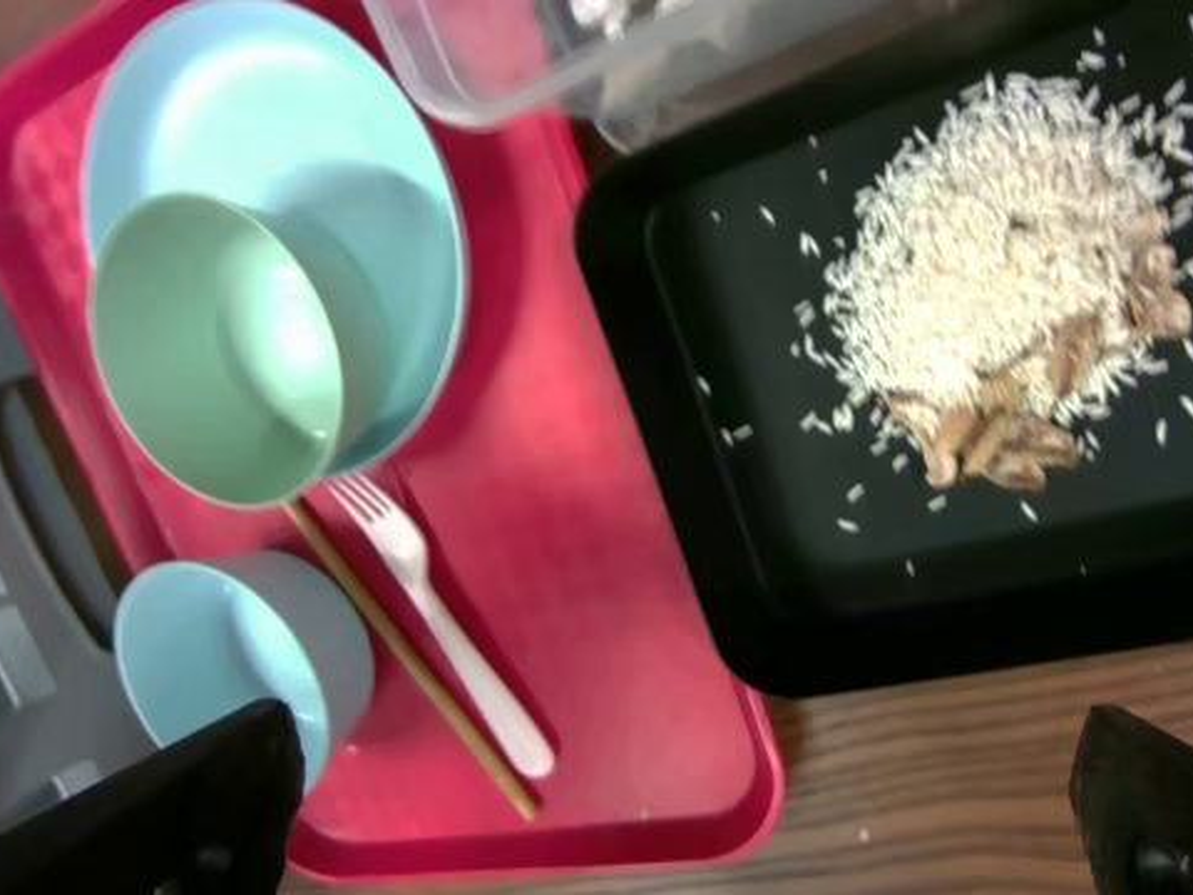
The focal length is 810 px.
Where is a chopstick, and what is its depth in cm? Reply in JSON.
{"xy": [498, 769], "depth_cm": 37.0}
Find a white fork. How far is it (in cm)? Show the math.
Location: (376, 510)
Edge pixels: (352, 475), (548, 771)
Size in the image = sqrt((548 - 352)^2 + (771 - 475)^2) = 355 px
True size ≈ 15.7 cm
Distance from the camera = focal length * true size / size in the image = 810 * 15.7 / 355 = 35.8 cm
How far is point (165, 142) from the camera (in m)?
0.33
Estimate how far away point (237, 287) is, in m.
0.34
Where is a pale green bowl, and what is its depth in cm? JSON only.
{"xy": [222, 344], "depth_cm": 35.0}
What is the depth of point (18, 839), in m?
0.06
